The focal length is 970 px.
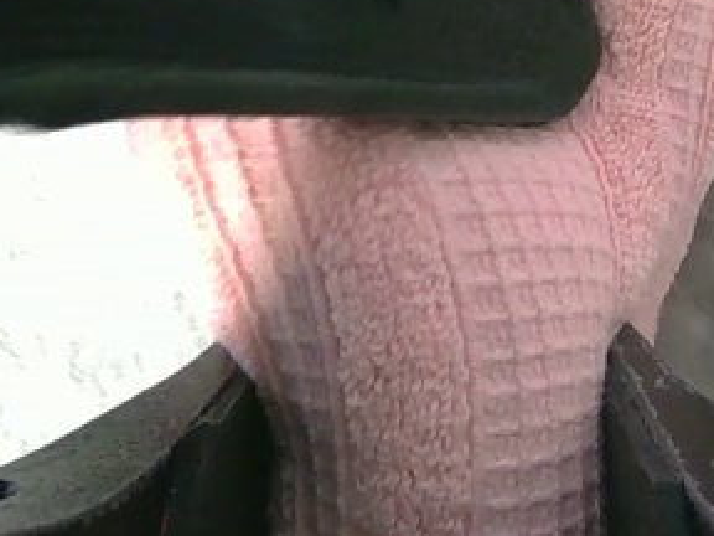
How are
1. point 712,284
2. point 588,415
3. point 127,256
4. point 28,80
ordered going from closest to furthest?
point 28,80 < point 588,415 < point 712,284 < point 127,256

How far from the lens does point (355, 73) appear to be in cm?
8.7

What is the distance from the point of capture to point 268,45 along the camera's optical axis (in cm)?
8.0

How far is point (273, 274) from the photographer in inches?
4.19

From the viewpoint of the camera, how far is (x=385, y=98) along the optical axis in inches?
3.58

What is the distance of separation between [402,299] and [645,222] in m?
0.04

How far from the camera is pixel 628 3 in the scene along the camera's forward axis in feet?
0.38

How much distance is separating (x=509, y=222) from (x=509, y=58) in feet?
0.06

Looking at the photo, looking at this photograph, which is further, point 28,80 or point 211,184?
point 211,184

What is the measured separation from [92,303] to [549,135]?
15.5 cm

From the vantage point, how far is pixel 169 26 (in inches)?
2.88

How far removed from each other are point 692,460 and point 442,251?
0.110 ft

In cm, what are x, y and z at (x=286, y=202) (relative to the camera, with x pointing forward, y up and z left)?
(10.5, 0.7, 0.7)

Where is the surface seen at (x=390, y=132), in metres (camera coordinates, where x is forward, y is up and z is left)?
(0.104, 0.015, -0.004)

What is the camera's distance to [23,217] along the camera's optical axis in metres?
0.25

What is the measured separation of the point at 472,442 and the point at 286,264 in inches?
1.07

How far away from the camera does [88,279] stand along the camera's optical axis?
240 mm

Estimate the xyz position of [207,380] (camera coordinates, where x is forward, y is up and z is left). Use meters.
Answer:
(0.110, -0.012, 0.016)

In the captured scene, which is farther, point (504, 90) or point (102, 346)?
point (102, 346)

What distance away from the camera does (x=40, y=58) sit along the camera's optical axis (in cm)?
6.3

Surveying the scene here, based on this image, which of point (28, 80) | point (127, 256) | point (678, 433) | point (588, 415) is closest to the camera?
point (28, 80)

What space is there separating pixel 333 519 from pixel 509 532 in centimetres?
1.9

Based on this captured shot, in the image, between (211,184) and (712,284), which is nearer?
(211,184)
